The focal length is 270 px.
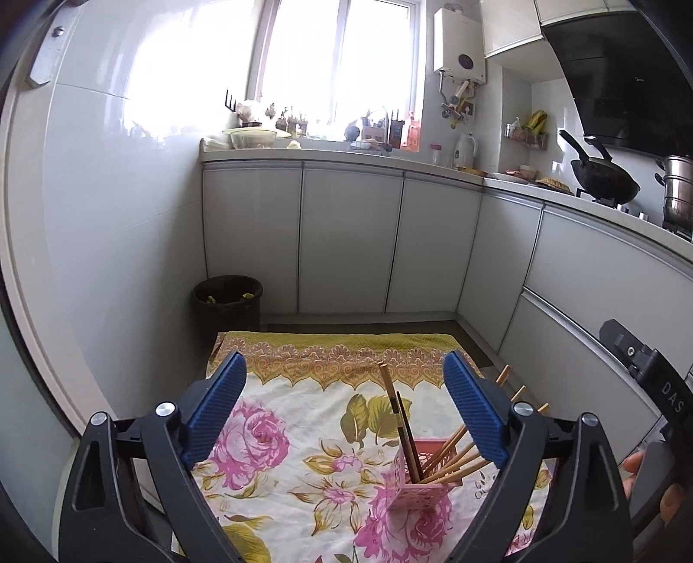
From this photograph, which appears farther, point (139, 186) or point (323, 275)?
point (323, 275)

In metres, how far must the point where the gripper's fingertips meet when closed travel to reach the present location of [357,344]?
0.511

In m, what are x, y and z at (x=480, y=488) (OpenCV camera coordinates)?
(0.213, 0.328, 0.291)

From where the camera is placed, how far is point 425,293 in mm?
1264

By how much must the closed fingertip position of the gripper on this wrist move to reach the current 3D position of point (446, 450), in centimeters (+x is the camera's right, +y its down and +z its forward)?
(13.1, 18.3, 15.2)

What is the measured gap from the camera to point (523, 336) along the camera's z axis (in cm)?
84.5

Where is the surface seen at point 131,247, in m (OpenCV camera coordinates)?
(-0.497, -0.084, 0.465)

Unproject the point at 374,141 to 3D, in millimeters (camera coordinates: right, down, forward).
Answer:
(157, -785, 1331)

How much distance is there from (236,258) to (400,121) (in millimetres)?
1256

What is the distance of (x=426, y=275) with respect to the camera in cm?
122.1

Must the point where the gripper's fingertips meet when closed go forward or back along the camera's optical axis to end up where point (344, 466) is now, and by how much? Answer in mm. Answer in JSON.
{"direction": "forward", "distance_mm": 213}

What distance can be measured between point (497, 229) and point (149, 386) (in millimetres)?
1352

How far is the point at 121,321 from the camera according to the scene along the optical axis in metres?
0.423

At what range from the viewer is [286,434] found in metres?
0.386

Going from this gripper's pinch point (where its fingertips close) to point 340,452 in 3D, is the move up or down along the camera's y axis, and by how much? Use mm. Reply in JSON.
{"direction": "down", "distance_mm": 237}

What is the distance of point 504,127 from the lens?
117.7 cm

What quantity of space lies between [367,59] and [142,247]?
1711 millimetres

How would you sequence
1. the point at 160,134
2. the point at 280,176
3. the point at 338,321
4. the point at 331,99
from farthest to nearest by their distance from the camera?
1. the point at 331,99
2. the point at 338,321
3. the point at 280,176
4. the point at 160,134

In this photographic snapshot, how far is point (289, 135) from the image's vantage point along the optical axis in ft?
3.877

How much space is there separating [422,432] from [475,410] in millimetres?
405

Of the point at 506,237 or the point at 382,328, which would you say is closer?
the point at 506,237

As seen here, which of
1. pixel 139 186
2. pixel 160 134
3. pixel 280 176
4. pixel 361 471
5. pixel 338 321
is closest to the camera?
pixel 361 471

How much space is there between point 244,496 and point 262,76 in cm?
192.4

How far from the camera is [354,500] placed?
28.9 centimetres

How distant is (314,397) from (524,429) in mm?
458

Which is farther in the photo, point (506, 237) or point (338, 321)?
point (338, 321)

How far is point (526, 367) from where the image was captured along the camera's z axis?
81.4cm
